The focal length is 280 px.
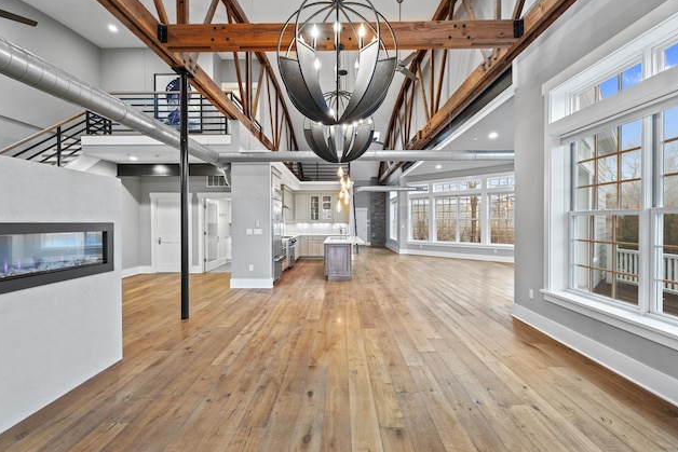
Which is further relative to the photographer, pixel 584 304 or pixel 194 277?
pixel 194 277

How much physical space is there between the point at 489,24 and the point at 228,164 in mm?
4896

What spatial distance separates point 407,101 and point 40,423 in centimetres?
927

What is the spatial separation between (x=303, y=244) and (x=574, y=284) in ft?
26.8

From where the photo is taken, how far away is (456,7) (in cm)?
477

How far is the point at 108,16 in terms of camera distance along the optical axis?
20.2ft

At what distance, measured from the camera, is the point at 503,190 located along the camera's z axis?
891 centimetres

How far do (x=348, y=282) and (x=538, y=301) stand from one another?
366 cm

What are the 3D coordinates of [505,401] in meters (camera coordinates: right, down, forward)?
(1.22, 1.29, 2.05)

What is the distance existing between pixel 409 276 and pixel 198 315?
15.2 feet

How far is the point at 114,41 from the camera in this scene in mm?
7032

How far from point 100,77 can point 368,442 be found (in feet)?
32.7

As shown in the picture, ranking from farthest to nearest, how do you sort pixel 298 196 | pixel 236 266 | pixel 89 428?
pixel 298 196
pixel 236 266
pixel 89 428

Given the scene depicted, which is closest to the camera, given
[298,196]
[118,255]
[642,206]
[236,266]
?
[642,206]

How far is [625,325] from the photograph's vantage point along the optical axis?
232 cm

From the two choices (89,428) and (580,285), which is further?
(580,285)

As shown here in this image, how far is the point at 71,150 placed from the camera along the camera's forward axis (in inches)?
241

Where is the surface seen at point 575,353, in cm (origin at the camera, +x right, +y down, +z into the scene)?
(233, 125, 276)

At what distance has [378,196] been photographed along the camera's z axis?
14.2 meters

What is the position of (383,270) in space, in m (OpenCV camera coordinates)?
(1.24, 1.23, 7.77)

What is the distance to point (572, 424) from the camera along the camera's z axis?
1.81m

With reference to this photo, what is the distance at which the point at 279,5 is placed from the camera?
470 cm

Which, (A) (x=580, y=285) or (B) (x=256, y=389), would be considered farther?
(A) (x=580, y=285)
